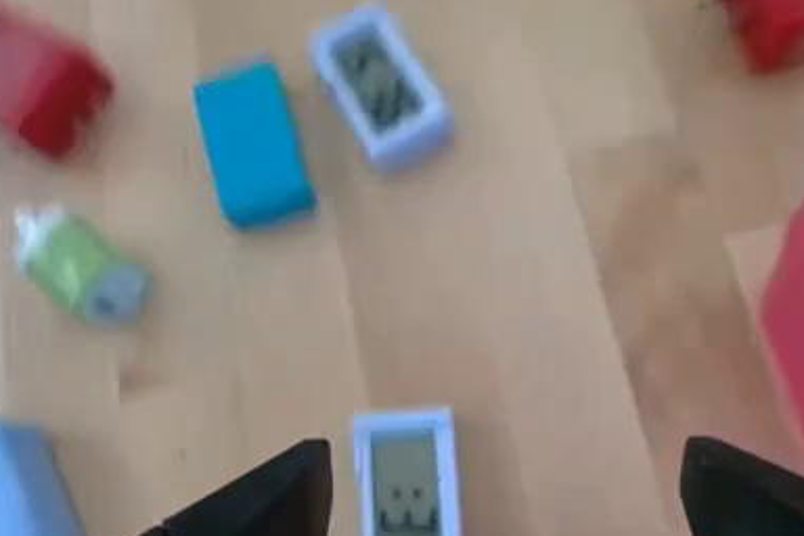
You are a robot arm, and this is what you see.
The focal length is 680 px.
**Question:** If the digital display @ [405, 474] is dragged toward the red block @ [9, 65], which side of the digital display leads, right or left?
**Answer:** left

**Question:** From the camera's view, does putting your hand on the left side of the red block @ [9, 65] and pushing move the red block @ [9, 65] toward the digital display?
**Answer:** yes

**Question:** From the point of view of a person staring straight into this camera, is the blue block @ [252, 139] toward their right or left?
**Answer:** right

